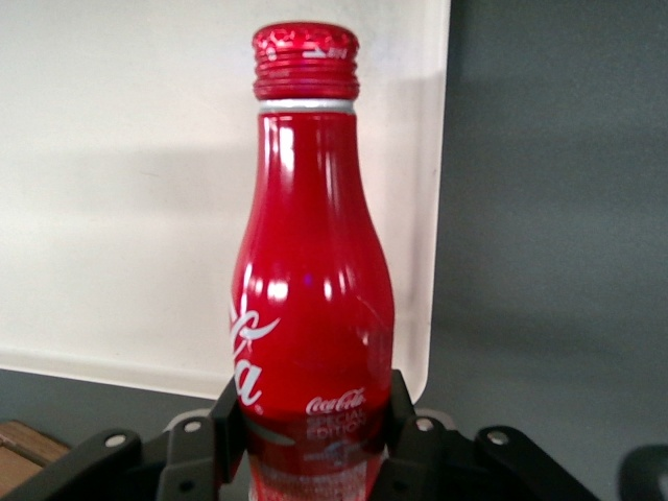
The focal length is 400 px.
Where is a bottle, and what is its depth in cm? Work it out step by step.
Pixel: (311, 312)
Edges: (237, 261), (385, 261)
Size in the image = 385 - 237 = 148 px
Physical size ≈ 4.1 cm
Distance from the camera = focal length * physical size / size in the image = 400 * 4.1 / 148 = 11.1 cm
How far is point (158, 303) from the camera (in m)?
0.236
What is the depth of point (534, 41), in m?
0.162
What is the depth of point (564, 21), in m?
0.159
